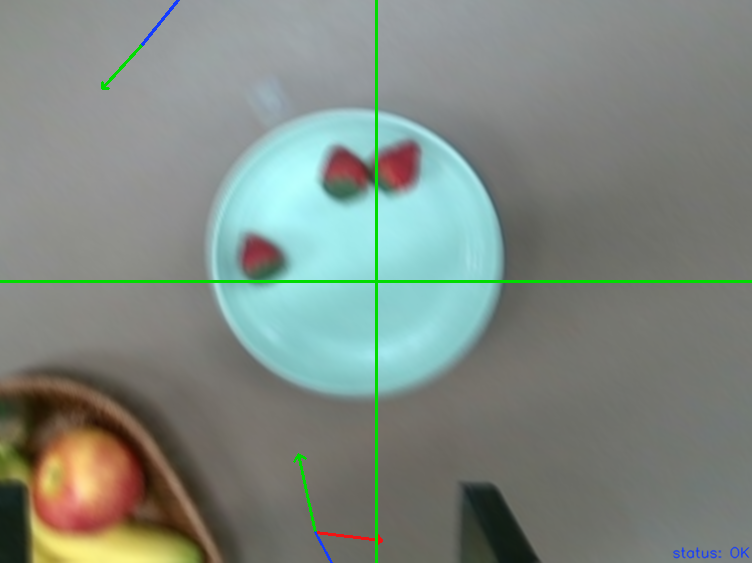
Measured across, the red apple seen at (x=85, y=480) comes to 79 mm.
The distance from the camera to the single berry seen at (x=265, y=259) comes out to 506 mm.
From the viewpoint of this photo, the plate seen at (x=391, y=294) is 518 mm away.
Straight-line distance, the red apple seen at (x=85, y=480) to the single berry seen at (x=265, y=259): 201 mm.
